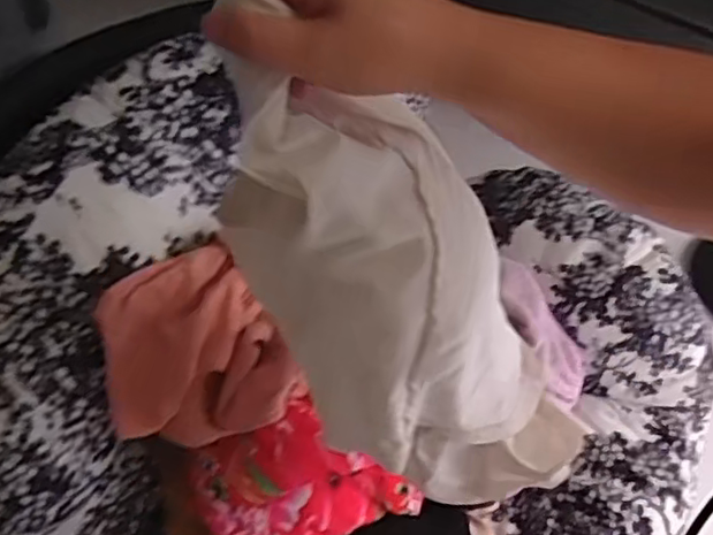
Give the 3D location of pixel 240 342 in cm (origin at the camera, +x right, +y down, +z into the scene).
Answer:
(-13.7, 8.8, 85.2)

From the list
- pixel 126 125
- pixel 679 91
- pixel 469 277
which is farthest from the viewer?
pixel 126 125

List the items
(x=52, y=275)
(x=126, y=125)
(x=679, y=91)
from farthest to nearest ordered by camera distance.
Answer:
(x=126, y=125)
(x=52, y=275)
(x=679, y=91)

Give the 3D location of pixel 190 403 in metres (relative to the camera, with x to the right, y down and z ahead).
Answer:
(-0.179, 0.147, 0.780)

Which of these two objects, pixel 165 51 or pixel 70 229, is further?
pixel 165 51

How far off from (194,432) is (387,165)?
52.0cm

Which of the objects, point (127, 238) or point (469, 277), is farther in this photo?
point (127, 238)

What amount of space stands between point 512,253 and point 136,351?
1.861 ft

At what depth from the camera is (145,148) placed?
88.0cm

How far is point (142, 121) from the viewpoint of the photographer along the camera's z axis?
2.927ft

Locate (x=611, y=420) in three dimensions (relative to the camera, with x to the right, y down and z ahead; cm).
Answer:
(37.5, 22.5, 104.5)

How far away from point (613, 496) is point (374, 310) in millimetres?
739

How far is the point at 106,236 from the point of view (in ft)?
2.708

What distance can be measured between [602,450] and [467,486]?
44.4cm

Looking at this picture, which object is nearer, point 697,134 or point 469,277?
point 697,134

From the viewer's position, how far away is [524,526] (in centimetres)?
96.9

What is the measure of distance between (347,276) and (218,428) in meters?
0.464

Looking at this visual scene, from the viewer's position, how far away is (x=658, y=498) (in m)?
0.981

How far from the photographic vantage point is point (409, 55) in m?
0.345

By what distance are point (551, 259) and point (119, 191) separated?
611mm

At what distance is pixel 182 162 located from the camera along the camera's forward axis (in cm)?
90.3

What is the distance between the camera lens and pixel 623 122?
14.35 inches

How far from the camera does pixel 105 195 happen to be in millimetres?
838
